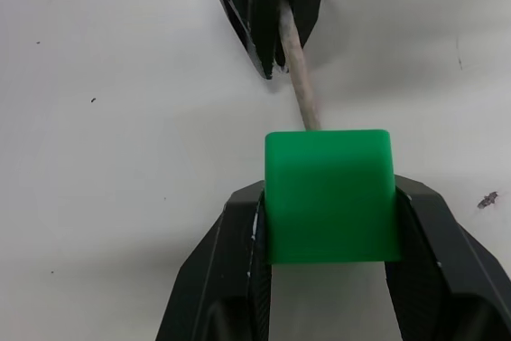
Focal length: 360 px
grip width for the green block at 329,196 (centimetres): 2.8
the green block at 329,196 observed depth (centimetres): 7.7
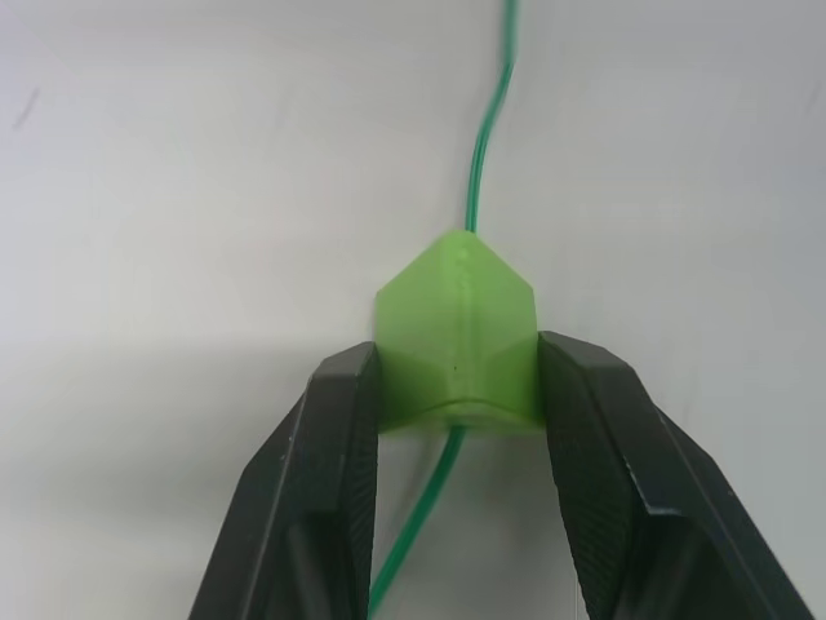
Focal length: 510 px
grip width for the light green block at 458,337 (centimetres): 3.0
the light green block at 458,337 observed depth (centimetres): 8.5
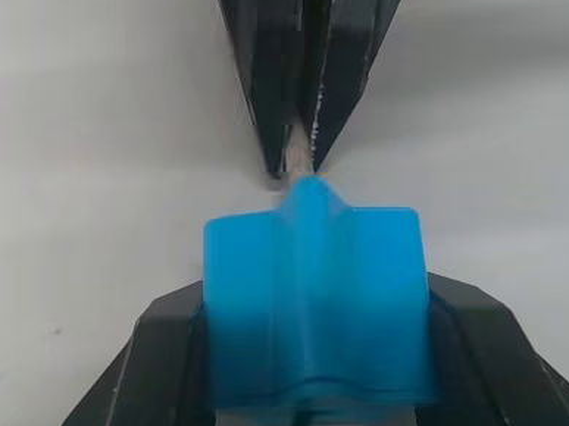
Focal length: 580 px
grip width for the blue block at 316,287 (centimetres): 3.0
the blue block at 316,287 observed depth (centimetres): 7.7
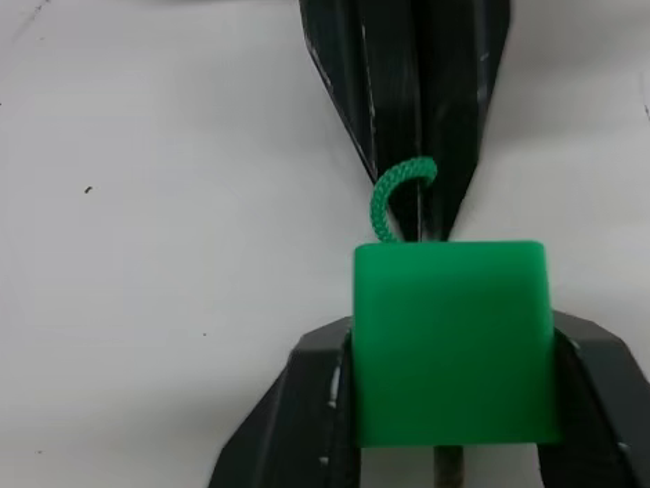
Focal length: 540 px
grip width for the dark green block at 455,362 (centimetres): 2.8
the dark green block at 455,362 observed depth (centimetres): 7.6
